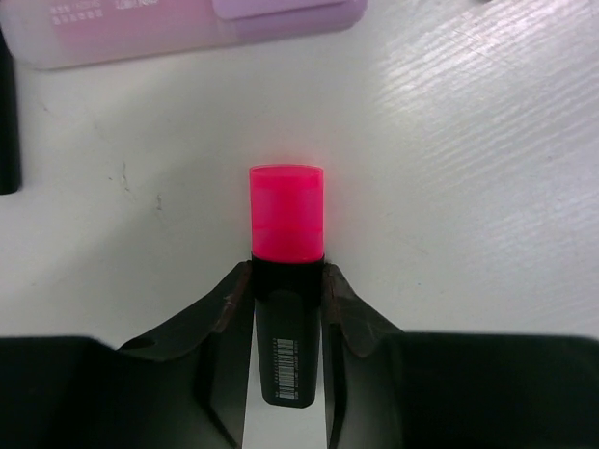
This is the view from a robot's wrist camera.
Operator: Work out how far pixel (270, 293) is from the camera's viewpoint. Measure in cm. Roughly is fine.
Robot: 14 centimeters
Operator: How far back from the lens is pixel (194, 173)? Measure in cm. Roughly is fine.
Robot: 15 centimeters
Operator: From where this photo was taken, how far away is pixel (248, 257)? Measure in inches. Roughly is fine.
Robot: 6 inches
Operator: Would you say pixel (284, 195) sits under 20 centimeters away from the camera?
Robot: Yes
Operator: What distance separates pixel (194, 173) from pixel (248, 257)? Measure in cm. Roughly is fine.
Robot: 4 centimeters
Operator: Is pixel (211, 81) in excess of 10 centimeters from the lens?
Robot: Yes
